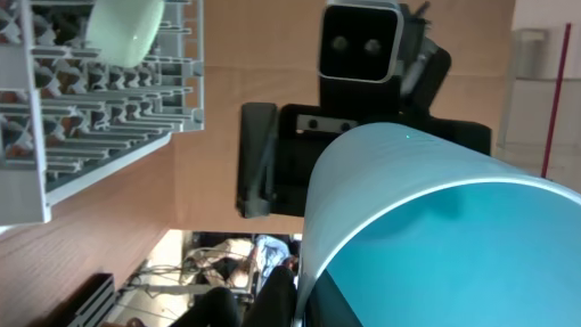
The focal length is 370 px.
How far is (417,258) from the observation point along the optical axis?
138 mm

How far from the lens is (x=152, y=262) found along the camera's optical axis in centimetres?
308.9

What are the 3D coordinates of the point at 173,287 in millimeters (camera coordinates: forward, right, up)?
(3042, -945, -1004)

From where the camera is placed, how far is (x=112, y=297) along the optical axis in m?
0.59

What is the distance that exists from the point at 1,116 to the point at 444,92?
0.81 meters

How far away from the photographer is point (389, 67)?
20.1 centimetres

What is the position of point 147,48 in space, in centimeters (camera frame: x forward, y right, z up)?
(44.8, -17.3, 14.0)

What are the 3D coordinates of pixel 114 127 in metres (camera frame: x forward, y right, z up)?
(0.567, -0.268, 0.056)

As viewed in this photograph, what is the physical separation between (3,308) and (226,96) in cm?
59.0

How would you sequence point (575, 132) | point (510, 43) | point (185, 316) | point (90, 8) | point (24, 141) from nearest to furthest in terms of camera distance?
point (24, 141), point (90, 8), point (510, 43), point (185, 316), point (575, 132)

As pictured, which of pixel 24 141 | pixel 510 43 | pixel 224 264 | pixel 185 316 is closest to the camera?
pixel 24 141

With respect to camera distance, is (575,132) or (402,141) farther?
(575,132)

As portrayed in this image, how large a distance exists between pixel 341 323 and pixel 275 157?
0.540 ft

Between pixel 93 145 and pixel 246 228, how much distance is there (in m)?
0.52

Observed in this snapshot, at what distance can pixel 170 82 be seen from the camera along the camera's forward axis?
74.3cm

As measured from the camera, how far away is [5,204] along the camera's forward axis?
30.0cm

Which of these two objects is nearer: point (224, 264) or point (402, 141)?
point (402, 141)

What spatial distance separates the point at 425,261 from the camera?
0.14 metres

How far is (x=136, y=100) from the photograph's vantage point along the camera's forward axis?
24.53 inches

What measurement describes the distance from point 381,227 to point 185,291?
320.7 centimetres

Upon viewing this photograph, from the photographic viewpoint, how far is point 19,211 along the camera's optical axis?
0.30 meters

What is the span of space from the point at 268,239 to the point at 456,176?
11.660 feet

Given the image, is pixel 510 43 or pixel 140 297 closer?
pixel 510 43
